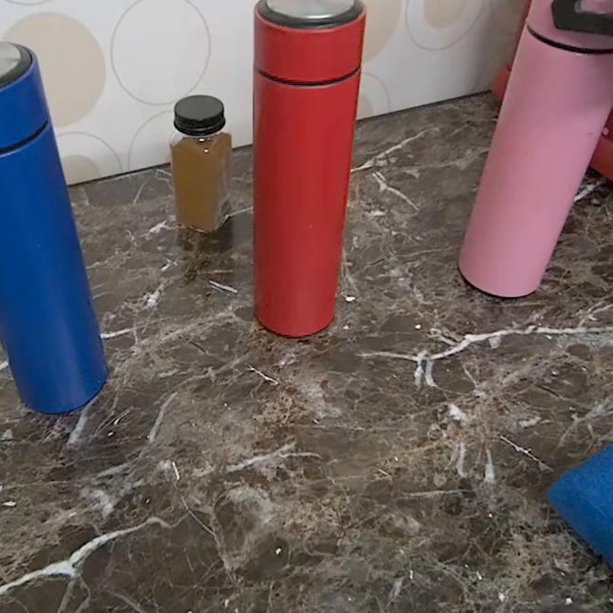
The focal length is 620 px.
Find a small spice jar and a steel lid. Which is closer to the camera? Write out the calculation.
Small spice jar: at (198, 116), depth ≈ 50.4 cm
Steel lid: at (309, 5), depth ≈ 34.2 cm
Compare the depths: 34.2 < 50.4
Answer: steel lid
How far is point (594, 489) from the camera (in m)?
0.334
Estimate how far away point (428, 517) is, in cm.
36.9
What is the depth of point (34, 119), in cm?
31.1
